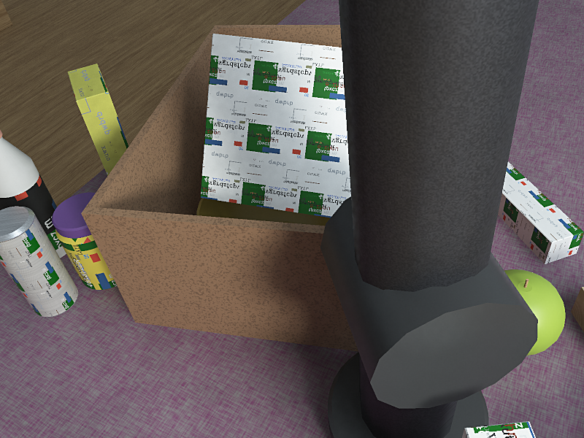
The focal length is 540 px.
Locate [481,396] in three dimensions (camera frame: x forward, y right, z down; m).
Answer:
(0.477, 0.167, 0.156)

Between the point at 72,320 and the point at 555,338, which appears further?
the point at 72,320

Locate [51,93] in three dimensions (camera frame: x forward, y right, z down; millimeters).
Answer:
(2510, -1118, -586)

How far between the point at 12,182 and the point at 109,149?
0.437ft

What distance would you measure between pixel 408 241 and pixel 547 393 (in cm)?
32.8

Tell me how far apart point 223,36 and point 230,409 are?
366mm

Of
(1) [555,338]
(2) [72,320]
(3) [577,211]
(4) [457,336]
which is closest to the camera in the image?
(4) [457,336]

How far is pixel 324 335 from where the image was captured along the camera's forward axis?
0.55 metres

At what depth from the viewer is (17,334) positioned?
2.029ft

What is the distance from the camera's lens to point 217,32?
763 mm

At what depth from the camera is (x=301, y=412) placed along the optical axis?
51.7cm

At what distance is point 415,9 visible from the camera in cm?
19.6

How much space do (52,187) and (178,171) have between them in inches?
59.07

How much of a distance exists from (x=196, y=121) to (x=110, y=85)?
1990 millimetres

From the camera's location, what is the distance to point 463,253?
0.938ft

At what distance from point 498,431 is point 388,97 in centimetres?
20.9

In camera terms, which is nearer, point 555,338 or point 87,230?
point 555,338

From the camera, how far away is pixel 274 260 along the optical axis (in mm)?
487

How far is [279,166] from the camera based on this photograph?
0.55 meters

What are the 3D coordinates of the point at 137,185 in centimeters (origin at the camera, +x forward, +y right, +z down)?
(57.7, -16.5, -3.6)

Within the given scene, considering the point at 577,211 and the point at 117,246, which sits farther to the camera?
the point at 577,211

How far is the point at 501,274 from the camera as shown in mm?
320

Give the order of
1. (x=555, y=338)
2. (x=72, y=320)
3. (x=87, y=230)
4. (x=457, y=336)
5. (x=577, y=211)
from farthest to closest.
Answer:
(x=577, y=211) → (x=72, y=320) → (x=87, y=230) → (x=555, y=338) → (x=457, y=336)
